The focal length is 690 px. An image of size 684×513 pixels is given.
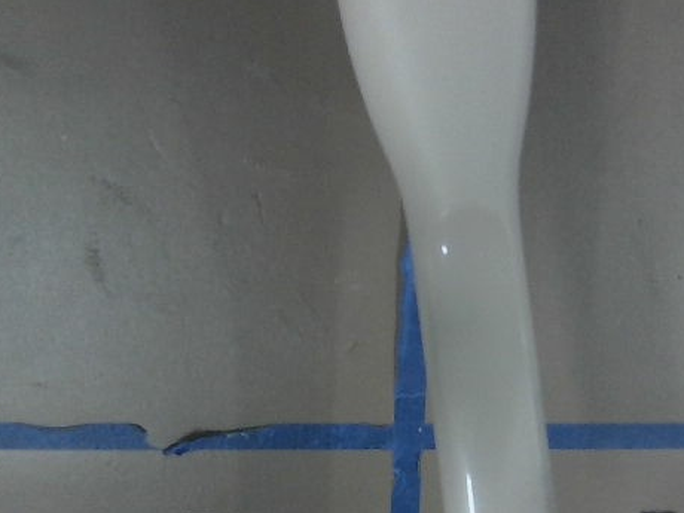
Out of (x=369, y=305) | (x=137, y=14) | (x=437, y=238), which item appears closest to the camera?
(x=437, y=238)

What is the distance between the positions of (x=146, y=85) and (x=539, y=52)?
0.104 m

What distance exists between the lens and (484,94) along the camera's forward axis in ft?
0.449

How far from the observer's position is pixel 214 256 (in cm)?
20.1

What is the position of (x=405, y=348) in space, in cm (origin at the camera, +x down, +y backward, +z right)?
(2.8, -20.9, 1.9)

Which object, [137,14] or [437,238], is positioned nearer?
[437,238]

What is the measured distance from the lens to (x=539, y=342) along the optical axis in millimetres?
209

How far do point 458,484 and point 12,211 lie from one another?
14.2 cm

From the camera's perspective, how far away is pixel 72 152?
7.55 inches

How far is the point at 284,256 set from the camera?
201 millimetres

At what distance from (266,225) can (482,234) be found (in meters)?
0.075

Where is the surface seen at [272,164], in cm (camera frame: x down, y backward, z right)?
(-2.5, -19.2, -1.9)

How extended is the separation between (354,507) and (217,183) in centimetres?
11.8

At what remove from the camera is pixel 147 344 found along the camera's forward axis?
21.1 cm

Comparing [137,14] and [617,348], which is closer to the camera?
[137,14]

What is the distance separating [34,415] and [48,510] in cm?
3.7

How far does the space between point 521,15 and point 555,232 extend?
3.10 inches

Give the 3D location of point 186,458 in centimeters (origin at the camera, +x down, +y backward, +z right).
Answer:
(6.6, -22.4, -5.0)

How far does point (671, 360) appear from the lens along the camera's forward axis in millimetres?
210

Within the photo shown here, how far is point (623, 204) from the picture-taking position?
19.4 centimetres

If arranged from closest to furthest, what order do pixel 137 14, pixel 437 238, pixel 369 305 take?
pixel 437 238 → pixel 137 14 → pixel 369 305

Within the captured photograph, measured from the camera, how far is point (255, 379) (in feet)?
0.702

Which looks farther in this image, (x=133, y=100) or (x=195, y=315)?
(x=195, y=315)
